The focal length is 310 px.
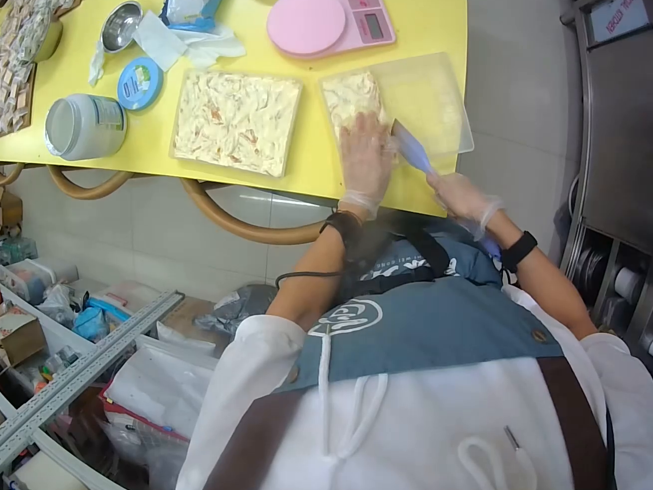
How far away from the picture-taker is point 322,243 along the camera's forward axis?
16.50 inches

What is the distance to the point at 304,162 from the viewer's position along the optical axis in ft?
1.745

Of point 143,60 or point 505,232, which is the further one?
point 143,60

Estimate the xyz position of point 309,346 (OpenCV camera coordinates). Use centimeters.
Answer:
(-1.4, 8.5, 24.8)

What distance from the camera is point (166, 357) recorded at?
1.041 meters

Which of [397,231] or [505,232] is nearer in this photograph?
[505,232]

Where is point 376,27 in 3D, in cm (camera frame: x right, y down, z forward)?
(9.6, -38.2, 43.8)

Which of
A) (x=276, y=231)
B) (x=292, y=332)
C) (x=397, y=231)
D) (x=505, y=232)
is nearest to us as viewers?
(x=292, y=332)

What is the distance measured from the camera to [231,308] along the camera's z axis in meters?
1.278

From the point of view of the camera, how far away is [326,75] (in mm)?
484

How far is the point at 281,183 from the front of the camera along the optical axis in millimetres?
545

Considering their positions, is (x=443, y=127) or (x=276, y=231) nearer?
(x=443, y=127)

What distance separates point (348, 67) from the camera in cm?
47.9

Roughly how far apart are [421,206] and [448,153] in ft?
0.360

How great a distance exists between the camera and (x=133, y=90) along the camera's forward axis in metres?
0.496

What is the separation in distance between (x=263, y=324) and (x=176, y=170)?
0.410 metres

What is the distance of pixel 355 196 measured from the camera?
457mm

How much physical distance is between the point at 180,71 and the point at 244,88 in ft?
0.511

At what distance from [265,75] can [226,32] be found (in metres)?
0.136

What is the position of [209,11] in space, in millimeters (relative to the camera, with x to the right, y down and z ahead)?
(-220, -453, 434)

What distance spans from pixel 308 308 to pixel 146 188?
151.8cm

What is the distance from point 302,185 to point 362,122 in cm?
15.7

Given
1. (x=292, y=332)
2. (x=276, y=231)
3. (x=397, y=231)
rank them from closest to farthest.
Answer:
1. (x=292, y=332)
2. (x=397, y=231)
3. (x=276, y=231)
